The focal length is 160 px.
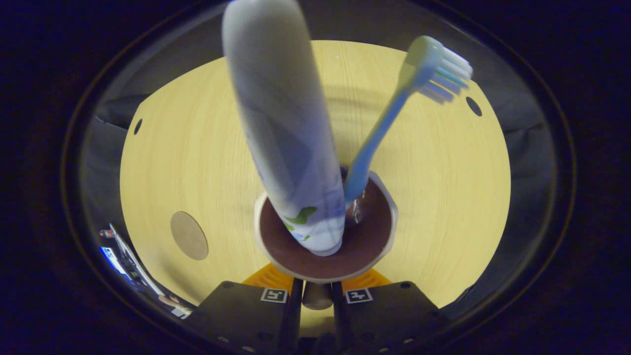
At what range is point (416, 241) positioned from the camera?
0.173 m

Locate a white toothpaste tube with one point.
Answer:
[283,123]

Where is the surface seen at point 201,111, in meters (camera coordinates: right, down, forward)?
(-0.197, -0.137, 0.191)

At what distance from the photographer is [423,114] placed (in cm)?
17.7

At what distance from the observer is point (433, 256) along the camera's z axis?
0.171 m

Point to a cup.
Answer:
(379, 249)

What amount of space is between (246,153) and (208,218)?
0.118 m

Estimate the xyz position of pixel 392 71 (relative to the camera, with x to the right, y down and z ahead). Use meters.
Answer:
(0.127, -0.210, 0.180)

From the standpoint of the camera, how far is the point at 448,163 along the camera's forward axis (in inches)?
6.84

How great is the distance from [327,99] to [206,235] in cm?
27.7

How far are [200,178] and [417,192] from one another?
30.0cm

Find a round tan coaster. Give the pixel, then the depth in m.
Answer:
(189, 235), 0.179 m

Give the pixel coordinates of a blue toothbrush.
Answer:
[379, 133]

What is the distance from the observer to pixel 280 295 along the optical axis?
0.060 meters

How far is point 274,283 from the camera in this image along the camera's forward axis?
77 mm

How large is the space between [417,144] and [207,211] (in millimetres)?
309

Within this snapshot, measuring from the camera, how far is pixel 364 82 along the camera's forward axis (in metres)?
0.182

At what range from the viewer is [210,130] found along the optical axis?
0.188 metres
